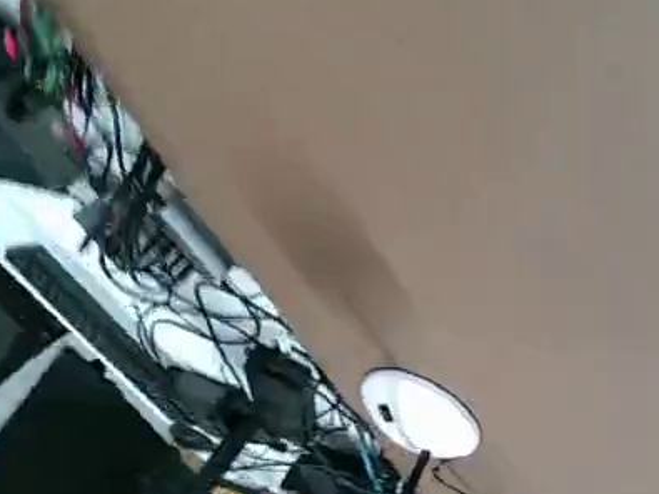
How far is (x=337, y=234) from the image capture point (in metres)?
0.552

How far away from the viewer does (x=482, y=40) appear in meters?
0.361

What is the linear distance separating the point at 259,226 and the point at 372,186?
6.27 inches

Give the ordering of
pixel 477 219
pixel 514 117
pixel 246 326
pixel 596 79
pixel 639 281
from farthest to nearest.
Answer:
1. pixel 246 326
2. pixel 477 219
3. pixel 639 281
4. pixel 514 117
5. pixel 596 79

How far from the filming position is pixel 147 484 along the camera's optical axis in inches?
40.00

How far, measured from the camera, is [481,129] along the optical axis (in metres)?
0.400

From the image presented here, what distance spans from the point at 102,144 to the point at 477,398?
17.63 inches

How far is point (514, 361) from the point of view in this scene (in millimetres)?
540

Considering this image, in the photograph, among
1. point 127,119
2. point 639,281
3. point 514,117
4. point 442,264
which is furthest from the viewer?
point 127,119

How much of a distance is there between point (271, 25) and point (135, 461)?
79.7 cm

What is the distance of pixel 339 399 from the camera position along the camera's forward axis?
781 millimetres

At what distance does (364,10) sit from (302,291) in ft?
1.046

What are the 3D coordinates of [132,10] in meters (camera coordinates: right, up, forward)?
(-0.144, 0.172, 0.501)

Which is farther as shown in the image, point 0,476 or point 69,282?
point 69,282

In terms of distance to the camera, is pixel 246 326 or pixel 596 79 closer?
pixel 596 79

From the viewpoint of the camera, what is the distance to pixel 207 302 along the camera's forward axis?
0.795 m

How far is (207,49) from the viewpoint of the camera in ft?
1.590

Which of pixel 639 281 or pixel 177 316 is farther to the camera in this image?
pixel 177 316

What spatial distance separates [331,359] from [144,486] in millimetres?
487

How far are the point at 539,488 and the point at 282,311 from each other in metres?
0.339

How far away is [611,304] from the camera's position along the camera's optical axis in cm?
43.5

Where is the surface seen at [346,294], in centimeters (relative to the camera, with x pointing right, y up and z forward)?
(1.6, -4.6, 61.0)

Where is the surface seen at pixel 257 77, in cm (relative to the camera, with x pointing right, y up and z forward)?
(-5.0, 11.9, 47.7)
